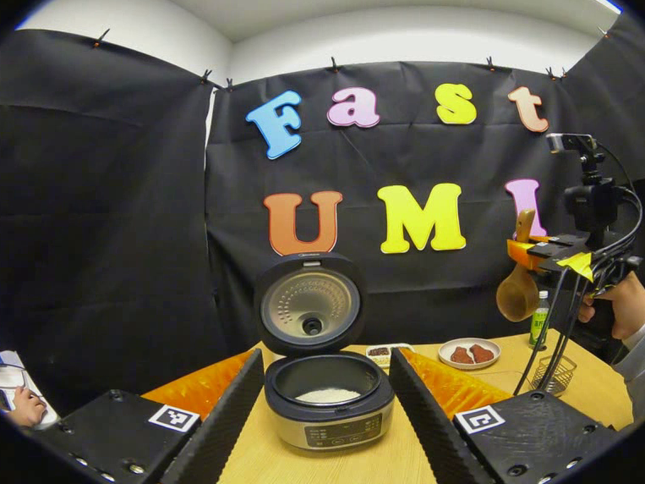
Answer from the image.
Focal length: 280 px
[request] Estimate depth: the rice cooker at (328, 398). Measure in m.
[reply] 0.469 m
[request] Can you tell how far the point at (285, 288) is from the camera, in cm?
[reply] 49.0 cm
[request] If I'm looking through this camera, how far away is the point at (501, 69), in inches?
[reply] 33.8 in
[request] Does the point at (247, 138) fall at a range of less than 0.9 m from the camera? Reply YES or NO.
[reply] NO
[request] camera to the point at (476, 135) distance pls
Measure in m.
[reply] 0.940 m
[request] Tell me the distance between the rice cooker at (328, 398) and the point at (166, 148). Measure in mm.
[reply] 1113 mm
